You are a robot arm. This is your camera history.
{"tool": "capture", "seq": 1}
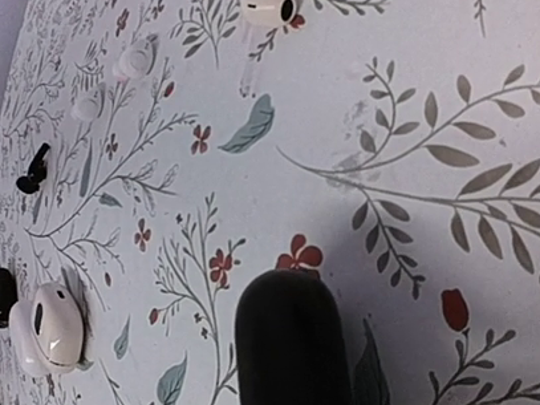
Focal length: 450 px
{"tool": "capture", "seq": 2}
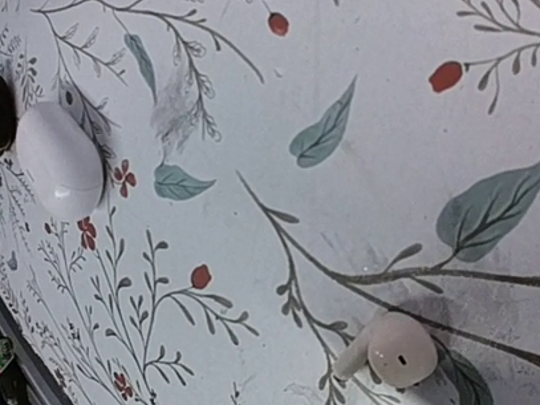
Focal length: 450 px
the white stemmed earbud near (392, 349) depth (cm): 9.5
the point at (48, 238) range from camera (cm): 23.6
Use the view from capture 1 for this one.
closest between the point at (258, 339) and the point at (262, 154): point at (258, 339)
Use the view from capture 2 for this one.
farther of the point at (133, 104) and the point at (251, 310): point at (133, 104)
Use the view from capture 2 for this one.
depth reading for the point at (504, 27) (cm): 8.0
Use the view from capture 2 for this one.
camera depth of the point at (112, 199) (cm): 18.2
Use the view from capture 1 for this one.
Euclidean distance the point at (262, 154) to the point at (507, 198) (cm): 7.9
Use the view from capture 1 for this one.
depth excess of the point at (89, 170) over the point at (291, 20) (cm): 11.1
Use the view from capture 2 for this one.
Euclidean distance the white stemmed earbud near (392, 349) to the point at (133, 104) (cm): 12.7
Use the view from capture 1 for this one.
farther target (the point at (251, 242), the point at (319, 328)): point at (251, 242)
